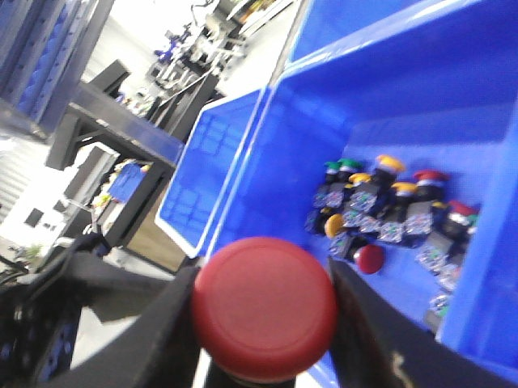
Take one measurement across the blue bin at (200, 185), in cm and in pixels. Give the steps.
Real span ≈ 32.8 cm
Edges: (177, 244), (235, 99)
Span in the image = √((235 - 177)² + (244 - 99)²) = 156 px
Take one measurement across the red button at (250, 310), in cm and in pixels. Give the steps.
Real span ≈ 3.4 cm
Edges: (192, 310), (336, 310)
Span in the image = 336 - 192 = 144 px
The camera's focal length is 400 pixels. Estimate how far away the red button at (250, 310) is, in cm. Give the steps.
Depth = focal length × real span / span in the image = 400 × 3.4 / 144 = 9.4 cm
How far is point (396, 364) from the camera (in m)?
0.07
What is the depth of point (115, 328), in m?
0.23
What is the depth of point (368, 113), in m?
0.60
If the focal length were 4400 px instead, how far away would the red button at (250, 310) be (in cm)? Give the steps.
Depth = focal length × real span / span in the image = 4400 × 3.4 / 144 = 103.9 cm
